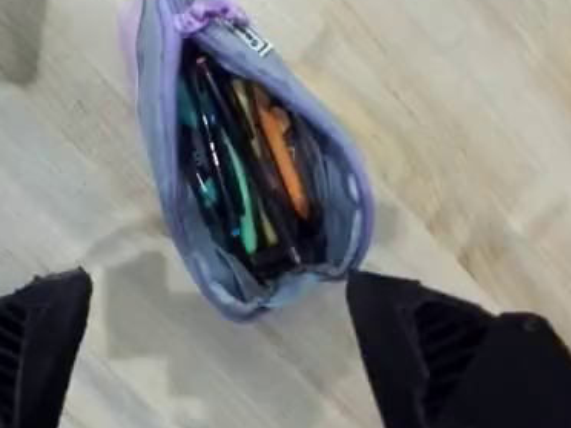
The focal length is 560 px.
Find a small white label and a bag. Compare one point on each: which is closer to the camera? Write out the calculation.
Small white label: at (258, 43), depth ≈ 32.5 cm
Bag: at (186, 16), depth ≈ 28.9 cm
Compare the depths: 28.9 < 32.5
Closer: bag
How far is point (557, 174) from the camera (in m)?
0.404
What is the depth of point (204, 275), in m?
0.302
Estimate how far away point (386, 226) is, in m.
0.399
